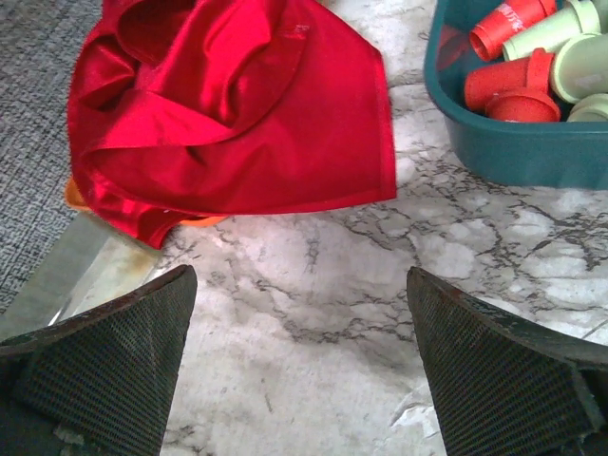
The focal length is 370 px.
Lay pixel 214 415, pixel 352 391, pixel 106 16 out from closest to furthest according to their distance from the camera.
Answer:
pixel 352 391 < pixel 214 415 < pixel 106 16

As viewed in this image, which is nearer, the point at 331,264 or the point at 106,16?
the point at 331,264

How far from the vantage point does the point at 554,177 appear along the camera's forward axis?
0.181 m

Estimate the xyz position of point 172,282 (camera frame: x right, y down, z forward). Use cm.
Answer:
(-4.4, 1.8, 12.4)

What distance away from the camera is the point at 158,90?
0.256 metres

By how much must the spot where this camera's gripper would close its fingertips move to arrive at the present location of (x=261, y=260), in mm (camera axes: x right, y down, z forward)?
(-22, 3, 103)

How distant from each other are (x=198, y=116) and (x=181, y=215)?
0.074m

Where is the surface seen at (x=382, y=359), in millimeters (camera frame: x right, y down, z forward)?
(41, 68, 195)

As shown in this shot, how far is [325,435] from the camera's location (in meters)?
0.188

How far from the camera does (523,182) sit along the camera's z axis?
196mm

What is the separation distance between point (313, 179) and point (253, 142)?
56mm

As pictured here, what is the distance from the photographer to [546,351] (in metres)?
0.070

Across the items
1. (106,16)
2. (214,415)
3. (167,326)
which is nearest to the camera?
(167,326)

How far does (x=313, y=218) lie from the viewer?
0.829ft

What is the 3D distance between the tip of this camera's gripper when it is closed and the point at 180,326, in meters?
0.045

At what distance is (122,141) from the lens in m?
0.247

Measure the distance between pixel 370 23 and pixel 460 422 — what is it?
323mm

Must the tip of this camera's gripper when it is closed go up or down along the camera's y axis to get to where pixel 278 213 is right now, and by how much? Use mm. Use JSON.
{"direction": "up", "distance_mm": 29}

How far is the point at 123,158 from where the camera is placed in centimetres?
28.3

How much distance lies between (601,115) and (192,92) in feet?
0.821

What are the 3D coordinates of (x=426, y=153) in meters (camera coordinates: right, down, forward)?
(0.080, -0.050, 0.242)

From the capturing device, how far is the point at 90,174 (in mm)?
269

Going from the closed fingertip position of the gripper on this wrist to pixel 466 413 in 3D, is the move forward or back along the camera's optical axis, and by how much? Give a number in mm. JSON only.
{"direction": "back", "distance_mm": 54}

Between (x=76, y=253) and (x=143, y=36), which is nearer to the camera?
(x=76, y=253)

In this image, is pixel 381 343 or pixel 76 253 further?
pixel 76 253

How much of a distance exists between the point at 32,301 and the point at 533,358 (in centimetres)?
32.4

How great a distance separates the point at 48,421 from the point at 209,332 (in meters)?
0.182
